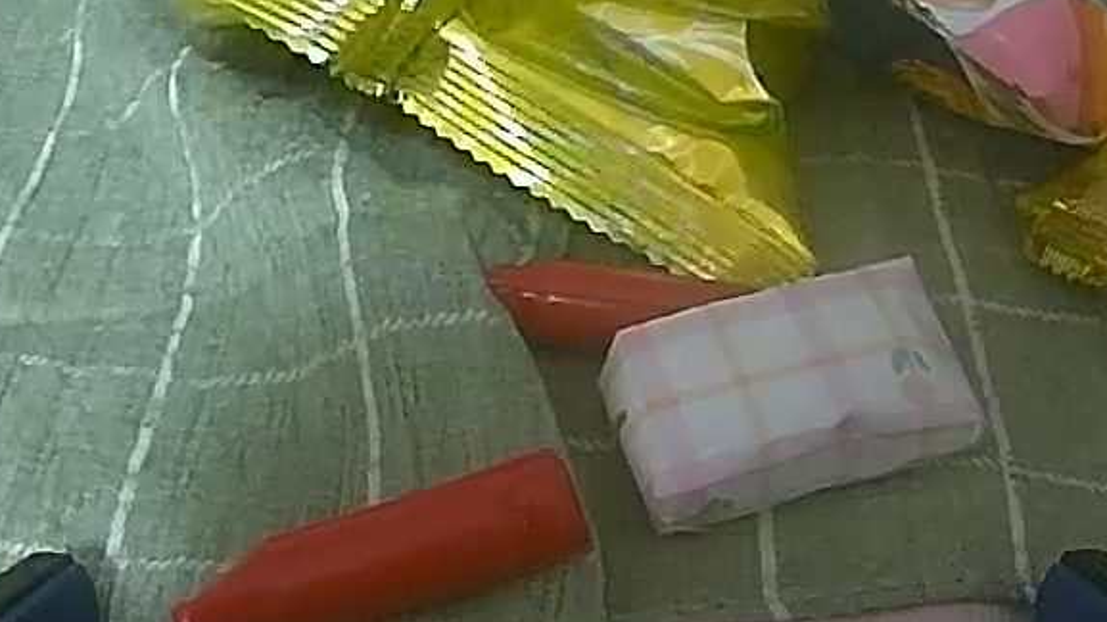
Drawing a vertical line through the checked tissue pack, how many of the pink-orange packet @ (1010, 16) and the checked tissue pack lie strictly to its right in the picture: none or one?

one

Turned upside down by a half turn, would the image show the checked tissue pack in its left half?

yes

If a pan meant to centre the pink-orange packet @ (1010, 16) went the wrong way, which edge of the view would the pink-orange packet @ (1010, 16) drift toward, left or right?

right

